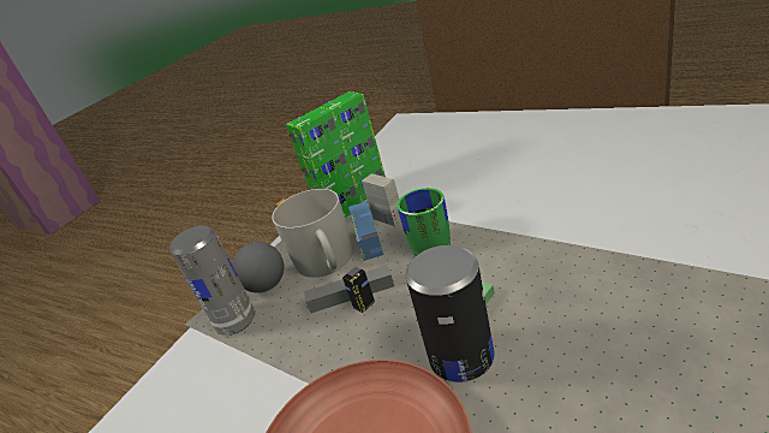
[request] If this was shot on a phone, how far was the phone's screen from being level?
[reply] 58 degrees
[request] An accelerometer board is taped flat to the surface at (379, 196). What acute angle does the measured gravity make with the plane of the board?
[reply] 0 degrees
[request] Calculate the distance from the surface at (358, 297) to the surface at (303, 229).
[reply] 11 centimeters
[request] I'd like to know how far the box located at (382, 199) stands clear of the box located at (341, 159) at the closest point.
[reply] 4 centimeters
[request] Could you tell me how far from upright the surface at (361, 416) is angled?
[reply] 90 degrees
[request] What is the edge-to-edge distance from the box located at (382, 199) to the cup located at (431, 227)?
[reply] 5 centimeters
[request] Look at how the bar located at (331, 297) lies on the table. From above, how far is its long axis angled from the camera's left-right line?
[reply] 12 degrees
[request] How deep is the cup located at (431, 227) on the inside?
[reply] 7 centimeters
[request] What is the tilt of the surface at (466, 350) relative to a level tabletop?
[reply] 90 degrees
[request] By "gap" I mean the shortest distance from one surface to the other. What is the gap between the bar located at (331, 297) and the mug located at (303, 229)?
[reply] 2 centimeters
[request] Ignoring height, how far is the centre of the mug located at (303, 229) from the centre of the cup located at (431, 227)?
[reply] 15 centimeters
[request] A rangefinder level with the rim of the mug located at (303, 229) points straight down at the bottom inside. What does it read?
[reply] 8 centimeters
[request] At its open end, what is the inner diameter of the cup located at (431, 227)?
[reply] 5 centimeters
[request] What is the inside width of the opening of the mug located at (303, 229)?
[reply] 9 centimeters
